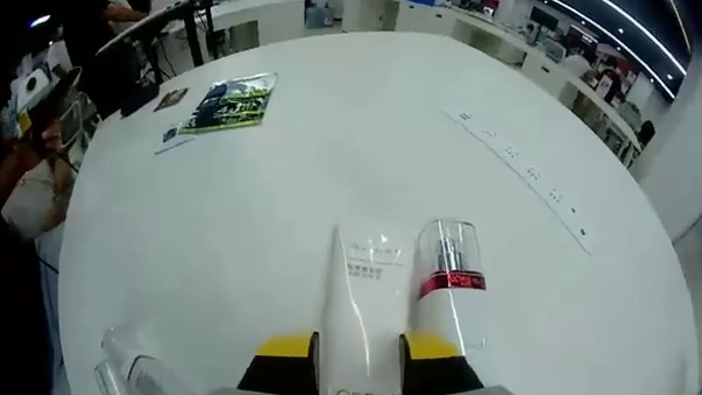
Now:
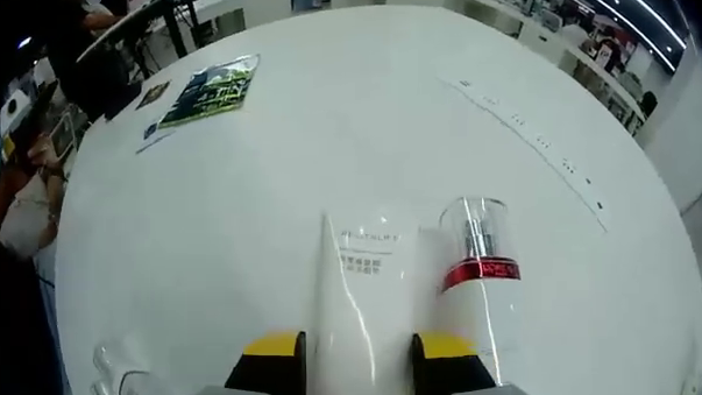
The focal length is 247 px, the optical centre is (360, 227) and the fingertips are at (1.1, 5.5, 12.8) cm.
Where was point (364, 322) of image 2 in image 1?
[360, 322]
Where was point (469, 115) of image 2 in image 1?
[465, 147]
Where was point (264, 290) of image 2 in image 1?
[275, 292]
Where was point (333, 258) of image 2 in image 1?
[342, 265]
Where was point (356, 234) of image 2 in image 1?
[362, 246]
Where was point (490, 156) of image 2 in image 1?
[479, 185]
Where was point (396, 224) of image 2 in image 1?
[392, 240]
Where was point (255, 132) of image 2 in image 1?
[269, 147]
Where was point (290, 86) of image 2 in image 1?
[306, 109]
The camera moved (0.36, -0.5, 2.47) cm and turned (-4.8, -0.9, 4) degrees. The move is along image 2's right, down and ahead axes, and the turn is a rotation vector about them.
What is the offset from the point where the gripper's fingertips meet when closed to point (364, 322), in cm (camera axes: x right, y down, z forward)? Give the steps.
Same point in image 1: (360, 322)
Lens distortion: small
Without the rotation = (360, 322) rotated by (4.8, 0.9, -4) degrees = (370, 299)
Disparity in y = 299 - 322 = -23 px
Pixels from centre = 299 - 227 = 72 px
Depth = (focal length * move down - pixels from centre * move ahead) / disparity = (247 * (-0.5) - 72 * 2.47) / (-23) = (-123.5 - 177.84) / (-23) = -301.34 / (-23) = 13.1 cm
Right of the camera ≈ 0.2 cm
Down from the camera ≈ 5.3 cm
From the fingertips = (right, down, depth) - fingertips = (0.2, 5.3, 13.1) - (1.1, 5.5, 12.8) = (-0.9, -0.2, 0.3) cm
Is that point where the fingertips would close? yes
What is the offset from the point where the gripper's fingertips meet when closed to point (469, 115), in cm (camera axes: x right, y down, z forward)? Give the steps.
Same point in image 1: (465, 147)
Lens distortion: too large to triangulate
Estimated depth ≈ 22.5 cm
Right of the camera ≈ 11.7 cm
Down from the camera ≈ -11.8 cm
From the fingertips = (right, down, depth) - fingertips = (11.7, -11.8, 22.5) - (1.1, 5.5, 12.8) = (10.6, -17.3, 9.7) cm
Is that point where the fingertips would close? no
